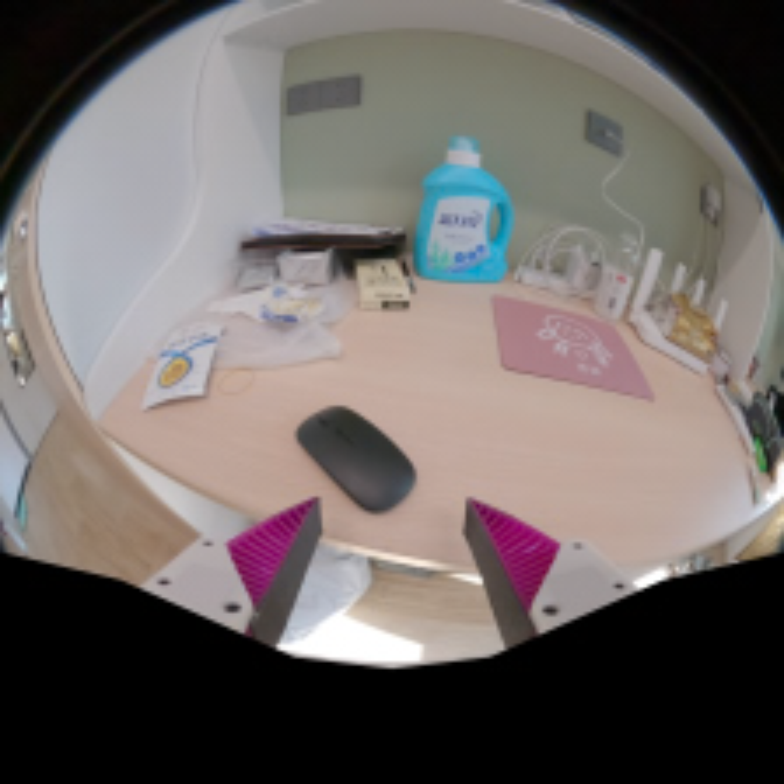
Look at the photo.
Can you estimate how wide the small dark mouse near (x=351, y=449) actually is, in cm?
5.0 cm
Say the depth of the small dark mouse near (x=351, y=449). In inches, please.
9.2 in
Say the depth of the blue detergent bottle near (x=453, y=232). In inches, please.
18.2 in
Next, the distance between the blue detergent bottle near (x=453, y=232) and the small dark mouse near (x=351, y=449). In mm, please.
410 mm
